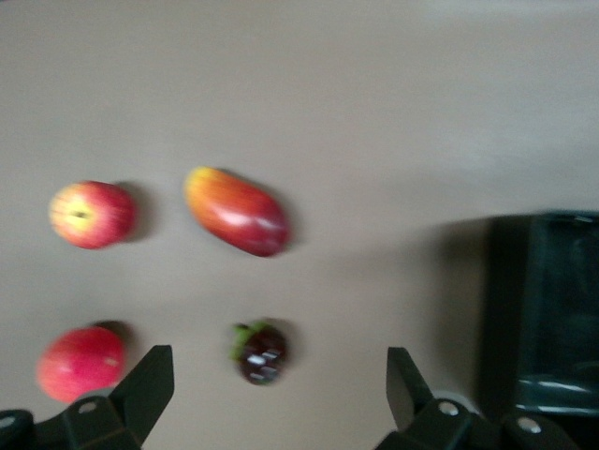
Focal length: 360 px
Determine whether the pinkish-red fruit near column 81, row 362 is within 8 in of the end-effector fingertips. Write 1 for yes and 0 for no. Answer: 0
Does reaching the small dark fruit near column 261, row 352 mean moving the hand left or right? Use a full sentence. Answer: The side of the gripper that the small dark fruit near column 261, row 352 is on is the left.
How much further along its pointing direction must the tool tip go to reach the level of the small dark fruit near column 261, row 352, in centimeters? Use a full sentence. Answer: Looking down the gripper's axis, the fingertips are behind the small dark fruit near column 261, row 352 by 20 cm.
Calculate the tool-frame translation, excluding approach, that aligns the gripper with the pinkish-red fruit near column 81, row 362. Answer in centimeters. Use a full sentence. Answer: Aligning the claw with the pinkish-red fruit near column 81, row 362 in the gripper frame takes 21 cm left and 9 cm down.
